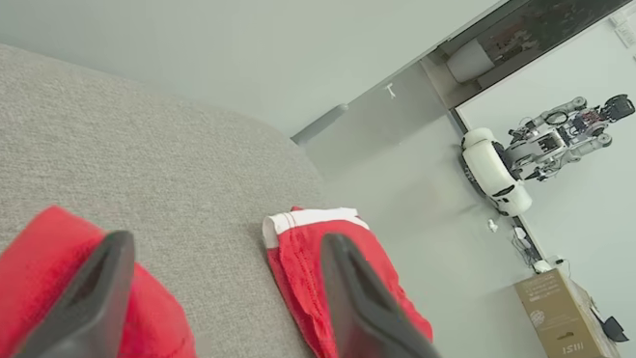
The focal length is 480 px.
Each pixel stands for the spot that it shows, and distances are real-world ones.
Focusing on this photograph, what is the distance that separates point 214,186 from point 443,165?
3.283m

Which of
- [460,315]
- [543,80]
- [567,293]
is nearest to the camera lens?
[460,315]

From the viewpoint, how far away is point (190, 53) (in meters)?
0.769

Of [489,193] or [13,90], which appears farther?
[489,193]

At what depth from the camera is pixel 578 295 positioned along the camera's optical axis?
3189mm

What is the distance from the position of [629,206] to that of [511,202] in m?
0.758

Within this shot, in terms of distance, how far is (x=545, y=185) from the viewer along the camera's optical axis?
406.6cm

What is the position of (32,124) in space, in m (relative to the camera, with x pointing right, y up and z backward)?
(-0.149, 0.030, -0.227)

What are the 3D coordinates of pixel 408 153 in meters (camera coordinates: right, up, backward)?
(0.524, 0.141, -3.031)

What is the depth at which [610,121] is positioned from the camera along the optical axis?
3899mm

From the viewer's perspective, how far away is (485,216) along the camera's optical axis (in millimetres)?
3650

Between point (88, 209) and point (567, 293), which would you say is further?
point (567, 293)

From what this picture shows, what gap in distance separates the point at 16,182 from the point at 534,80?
4.622 m

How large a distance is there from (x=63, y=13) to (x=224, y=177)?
1.307 ft

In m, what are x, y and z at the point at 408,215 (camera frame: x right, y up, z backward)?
(0.437, -0.188, -2.484)

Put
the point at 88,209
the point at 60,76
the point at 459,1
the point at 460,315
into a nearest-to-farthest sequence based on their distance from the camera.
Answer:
the point at 88,209 < the point at 60,76 < the point at 459,1 < the point at 460,315

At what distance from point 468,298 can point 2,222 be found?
101.37 inches

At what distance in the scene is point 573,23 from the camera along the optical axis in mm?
4382

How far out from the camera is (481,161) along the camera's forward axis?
12.414 feet

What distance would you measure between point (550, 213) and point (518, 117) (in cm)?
84.0

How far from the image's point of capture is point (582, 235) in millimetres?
3861

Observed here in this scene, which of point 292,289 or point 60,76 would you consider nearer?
point 60,76

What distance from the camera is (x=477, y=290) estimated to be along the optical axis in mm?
2683
